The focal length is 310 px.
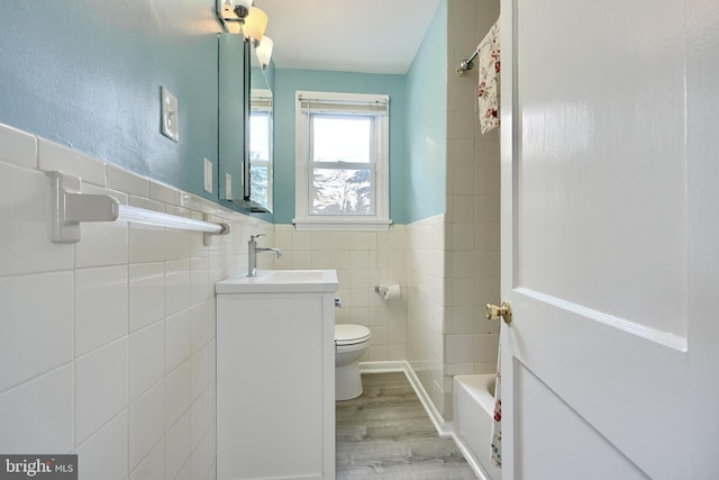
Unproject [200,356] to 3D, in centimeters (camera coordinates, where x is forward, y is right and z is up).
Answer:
(105, -54, -40)

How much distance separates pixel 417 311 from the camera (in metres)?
2.24

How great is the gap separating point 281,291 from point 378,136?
1798 millimetres

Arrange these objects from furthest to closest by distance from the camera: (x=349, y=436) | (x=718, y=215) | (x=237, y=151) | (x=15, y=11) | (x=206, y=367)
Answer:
1. (x=349, y=436)
2. (x=237, y=151)
3. (x=206, y=367)
4. (x=15, y=11)
5. (x=718, y=215)

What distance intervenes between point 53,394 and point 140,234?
335 millimetres

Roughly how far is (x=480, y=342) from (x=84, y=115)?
184cm

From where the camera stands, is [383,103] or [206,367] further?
[383,103]

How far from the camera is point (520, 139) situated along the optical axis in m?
0.78

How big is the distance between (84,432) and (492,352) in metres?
1.74

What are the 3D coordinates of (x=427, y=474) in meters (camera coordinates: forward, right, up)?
(1.41, 0.31, -1.07)

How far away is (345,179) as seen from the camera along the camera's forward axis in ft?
8.52

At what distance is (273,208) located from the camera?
2.49 m

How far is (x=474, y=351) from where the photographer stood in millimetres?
1728

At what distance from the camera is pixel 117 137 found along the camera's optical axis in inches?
24.6

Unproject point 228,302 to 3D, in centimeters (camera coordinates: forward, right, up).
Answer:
(121, -51, -25)

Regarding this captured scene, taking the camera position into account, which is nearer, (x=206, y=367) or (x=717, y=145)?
(x=717, y=145)

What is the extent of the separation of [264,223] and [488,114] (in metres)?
1.54

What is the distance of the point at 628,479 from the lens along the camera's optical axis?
0.46 metres

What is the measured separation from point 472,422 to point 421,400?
1.94 feet

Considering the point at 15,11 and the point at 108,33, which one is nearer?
the point at 15,11

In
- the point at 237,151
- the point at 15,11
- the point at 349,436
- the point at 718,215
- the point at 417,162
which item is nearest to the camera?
the point at 718,215

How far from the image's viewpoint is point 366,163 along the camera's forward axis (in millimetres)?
2602

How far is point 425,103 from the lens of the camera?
2078 mm
